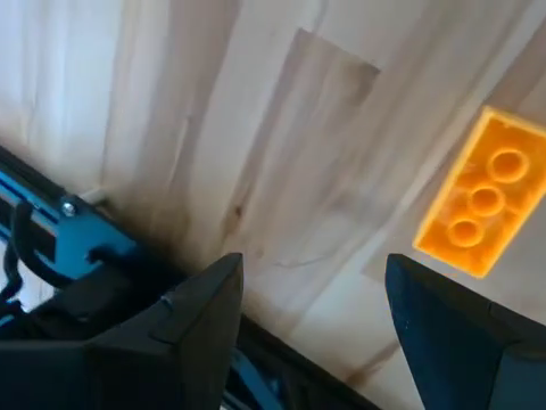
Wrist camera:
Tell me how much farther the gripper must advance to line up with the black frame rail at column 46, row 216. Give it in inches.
Still 6 inches.
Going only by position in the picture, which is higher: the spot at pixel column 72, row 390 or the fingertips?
The fingertips are higher in the picture.
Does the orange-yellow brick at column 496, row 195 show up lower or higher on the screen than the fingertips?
The orange-yellow brick at column 496, row 195 is higher in the camera image.
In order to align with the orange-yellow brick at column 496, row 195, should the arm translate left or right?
My answer: right.
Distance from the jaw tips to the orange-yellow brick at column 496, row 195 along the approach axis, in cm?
4 centimeters forward.
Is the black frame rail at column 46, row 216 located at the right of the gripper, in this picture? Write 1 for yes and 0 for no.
0
